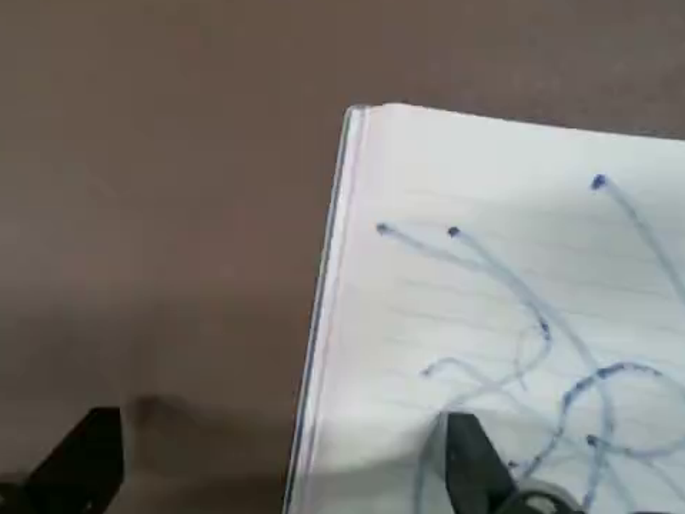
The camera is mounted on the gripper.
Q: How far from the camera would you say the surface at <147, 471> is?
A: 15.5cm or so.
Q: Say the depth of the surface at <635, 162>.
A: Estimated at 14.4cm.
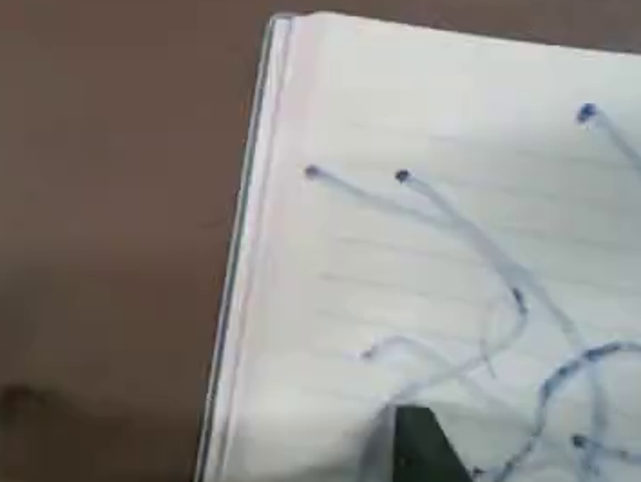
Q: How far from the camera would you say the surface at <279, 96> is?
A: 14.8cm or so.
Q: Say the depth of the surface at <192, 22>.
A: Estimated at 14.7cm.
